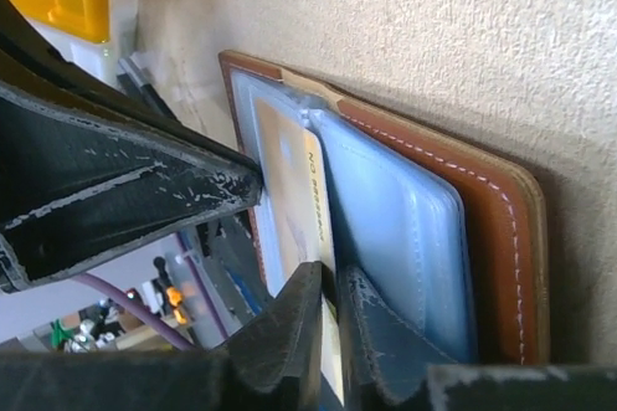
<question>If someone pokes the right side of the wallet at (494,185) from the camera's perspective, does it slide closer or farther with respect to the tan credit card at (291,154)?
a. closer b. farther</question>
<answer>a</answer>
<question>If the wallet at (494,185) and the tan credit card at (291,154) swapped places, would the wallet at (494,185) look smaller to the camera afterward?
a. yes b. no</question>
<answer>a</answer>
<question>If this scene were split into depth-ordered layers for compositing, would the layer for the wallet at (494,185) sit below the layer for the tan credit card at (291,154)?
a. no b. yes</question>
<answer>a</answer>
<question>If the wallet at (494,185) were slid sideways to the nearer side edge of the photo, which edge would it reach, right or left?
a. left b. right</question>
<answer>b</answer>
